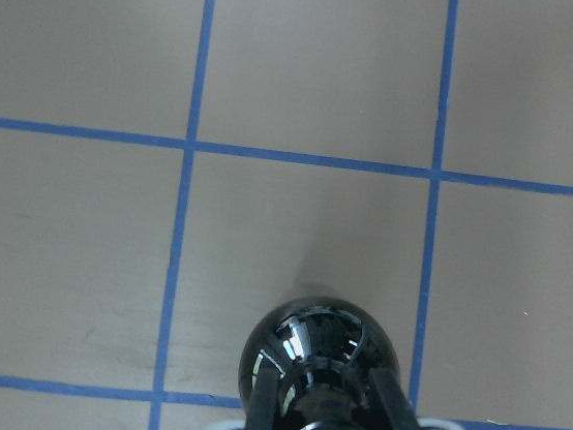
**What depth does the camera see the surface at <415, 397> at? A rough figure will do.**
Close to 46 cm.

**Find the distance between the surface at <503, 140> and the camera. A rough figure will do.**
Approximately 48 cm.

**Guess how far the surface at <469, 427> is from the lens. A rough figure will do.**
It's 46 cm away.

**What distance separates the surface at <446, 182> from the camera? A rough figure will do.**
It's 47 cm away.

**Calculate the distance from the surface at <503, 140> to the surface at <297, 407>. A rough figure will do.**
I'd say 41 cm.

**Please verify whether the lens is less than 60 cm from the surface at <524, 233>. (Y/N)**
Y

